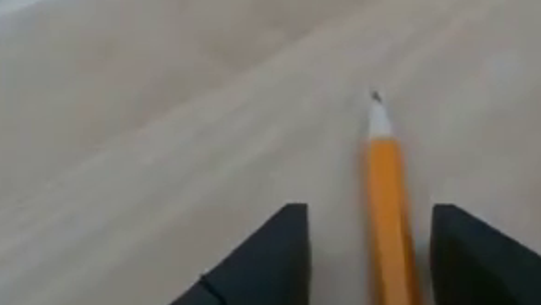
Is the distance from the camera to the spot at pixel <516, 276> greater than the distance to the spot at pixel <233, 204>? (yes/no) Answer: no
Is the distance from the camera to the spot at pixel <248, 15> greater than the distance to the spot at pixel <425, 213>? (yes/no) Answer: yes
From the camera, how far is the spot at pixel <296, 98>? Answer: Close to 108 mm.
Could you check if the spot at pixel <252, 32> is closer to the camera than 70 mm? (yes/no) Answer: no
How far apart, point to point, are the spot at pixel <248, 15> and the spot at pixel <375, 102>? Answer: Best guess: 32 mm.
